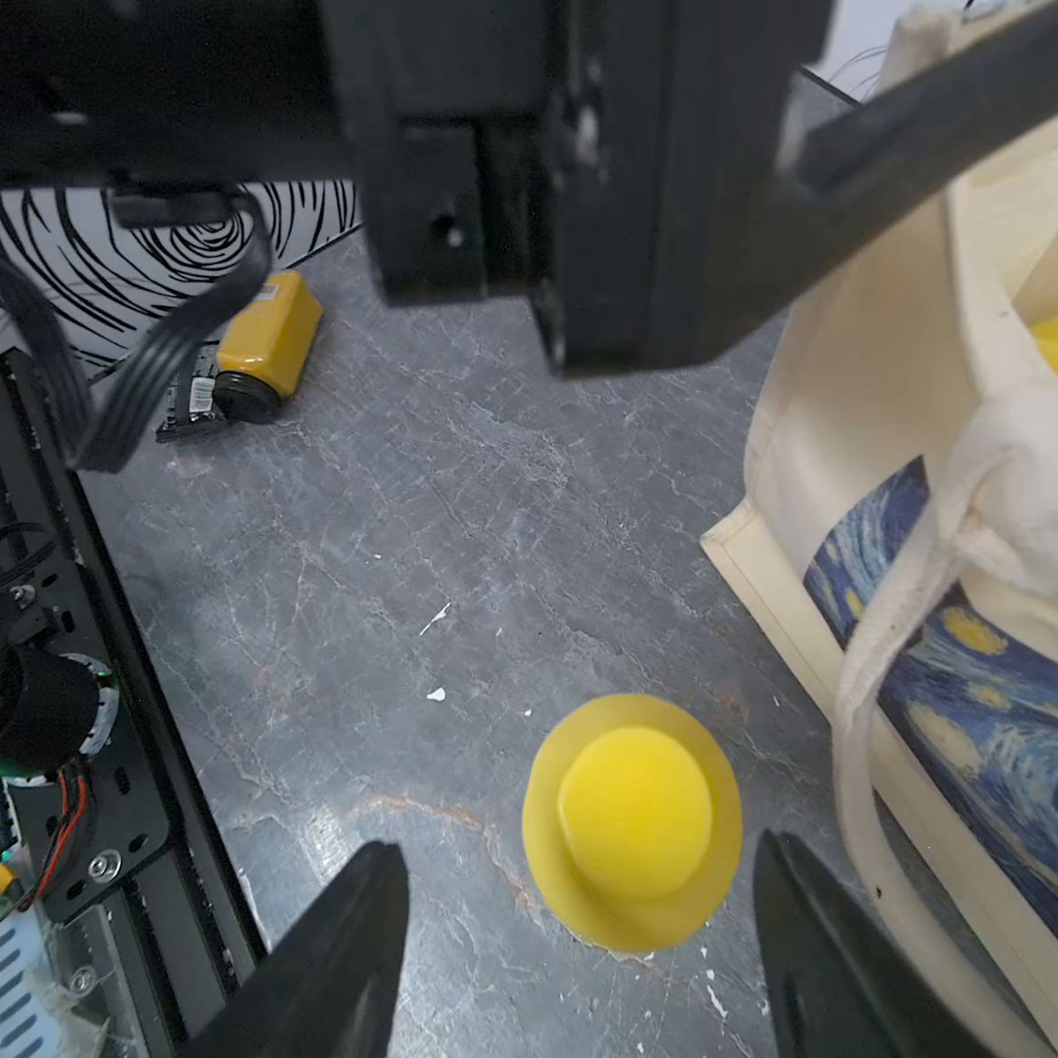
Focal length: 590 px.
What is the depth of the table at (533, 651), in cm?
36.1
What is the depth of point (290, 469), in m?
0.426
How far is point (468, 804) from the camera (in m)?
0.330
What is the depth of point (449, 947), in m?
0.304
